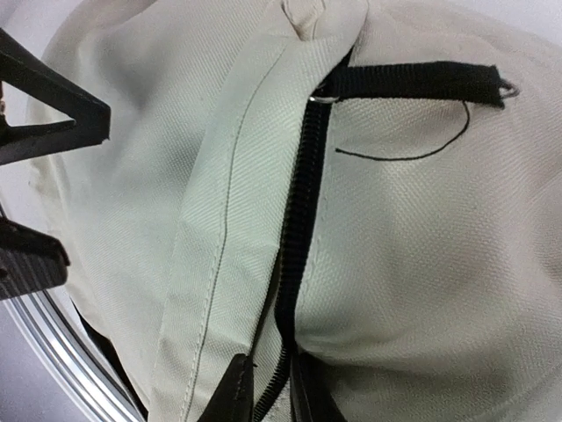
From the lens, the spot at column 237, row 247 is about 4 inches away.
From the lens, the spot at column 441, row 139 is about 3 inches away.
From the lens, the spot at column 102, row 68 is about 5 inches away.
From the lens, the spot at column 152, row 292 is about 5 inches away.
